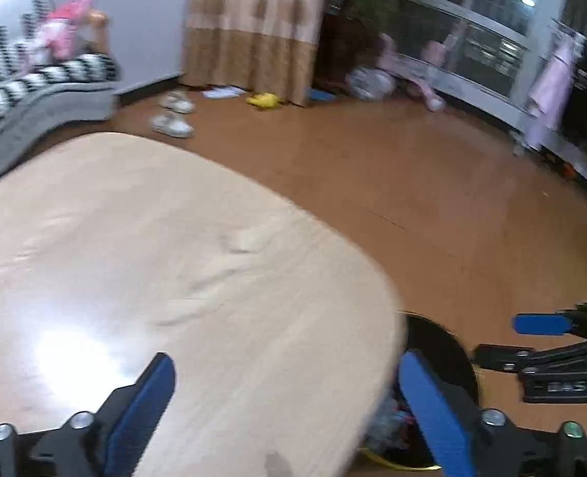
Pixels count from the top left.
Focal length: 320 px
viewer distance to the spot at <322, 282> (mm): 242
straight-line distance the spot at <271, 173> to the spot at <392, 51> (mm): 1818
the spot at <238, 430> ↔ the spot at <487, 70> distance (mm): 3492
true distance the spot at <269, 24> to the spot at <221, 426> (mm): 1962
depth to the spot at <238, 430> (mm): 153
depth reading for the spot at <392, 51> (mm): 2142
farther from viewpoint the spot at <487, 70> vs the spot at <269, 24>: spot at <487, 70>
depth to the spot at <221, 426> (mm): 153
